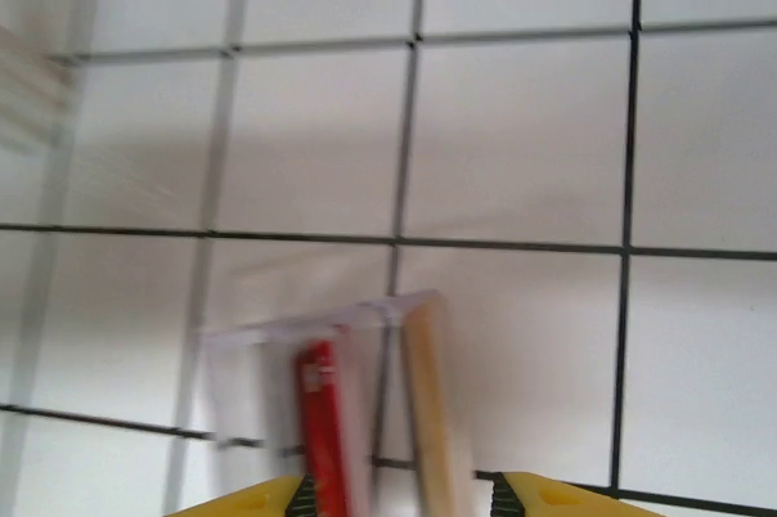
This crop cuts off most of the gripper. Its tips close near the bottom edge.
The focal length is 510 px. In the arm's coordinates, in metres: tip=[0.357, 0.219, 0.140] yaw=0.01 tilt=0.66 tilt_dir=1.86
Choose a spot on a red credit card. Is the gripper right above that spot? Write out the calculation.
Red credit card: at (326, 476)
Going straight down, the gripper lands at: (465, 442)
Offset right in the image ≈ -0.046 m
Offset up in the image ≈ -0.009 m
Image right, in the arm's axes = (cos(yaw), sin(yaw)) = (cos(0.01), sin(0.01)) = (1.000, 0.010)
Image up, in the arm's axes = (-sin(yaw), cos(yaw)) = (-0.010, 1.000)
Move = offset right × image right + offset up × image up = -0.046 × (1.000, 0.010) + (-0.009) × (-0.010, 1.000) = (-0.046, -0.009) m
Goal = tip + move = (0.357, 0.219) + (-0.046, -0.009) = (0.311, 0.210) m
Distance to move = √((-0.046)² + (-0.009)²) = 0.047 m
Lined up (within 0.02 m)? 0.047 ≥ 0.02, so no
